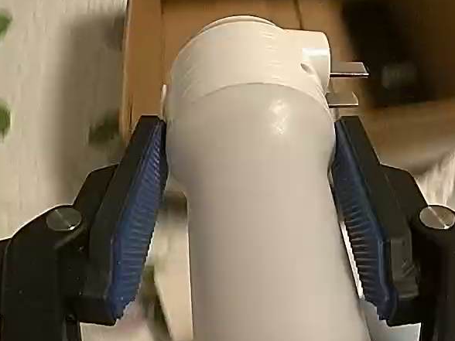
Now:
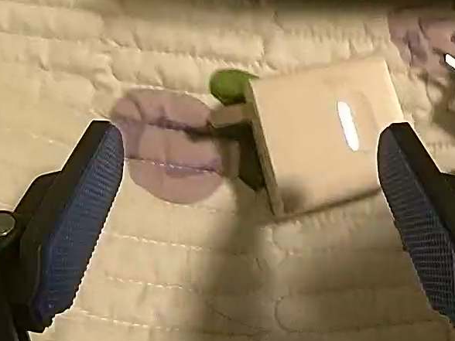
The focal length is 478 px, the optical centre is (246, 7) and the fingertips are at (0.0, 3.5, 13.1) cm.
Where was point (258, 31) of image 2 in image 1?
[164, 236]
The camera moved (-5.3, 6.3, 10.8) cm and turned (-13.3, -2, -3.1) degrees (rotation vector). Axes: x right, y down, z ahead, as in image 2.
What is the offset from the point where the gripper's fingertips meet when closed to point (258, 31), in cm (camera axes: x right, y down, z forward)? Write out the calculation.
In image 1: (164, 236)
Lens distortion: too large to triangulate
Depth by eye ≈ 19.7 cm
Right of the camera = (x - centre x) × depth / focal length = (258 - 246) × 19.7 / 478 = 0.5 cm
Down from the camera = (y - centre y) × depth / focal length = (31 - 7) × 19.7 / 478 = 1.0 cm
Offset = (right, down, depth) - fingertips = (0.5, 1.0, 19.7) - (0.0, 3.5, 13.1) = (0.5, -2.5, 6.6) cm
Between the fingers? no
